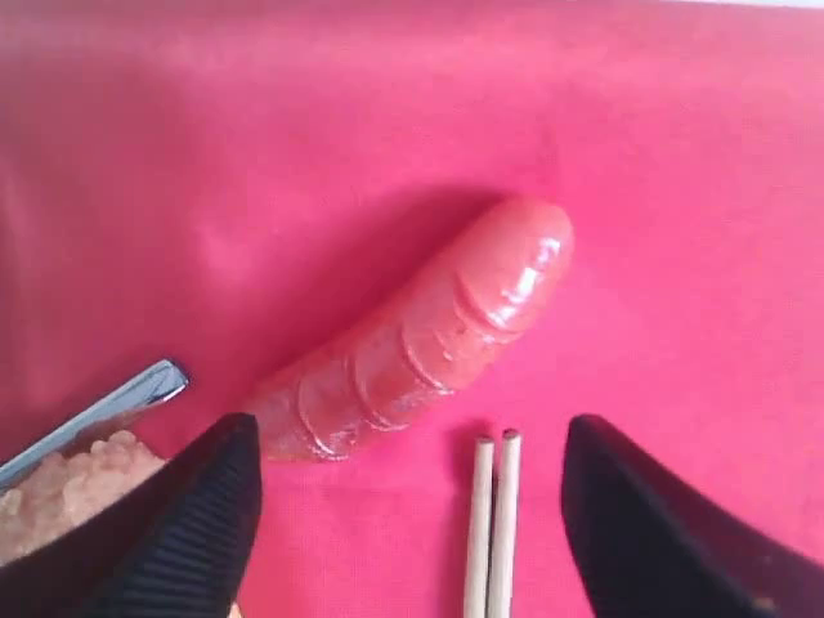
Along its longest axis, the red sausage measures 9 cm.
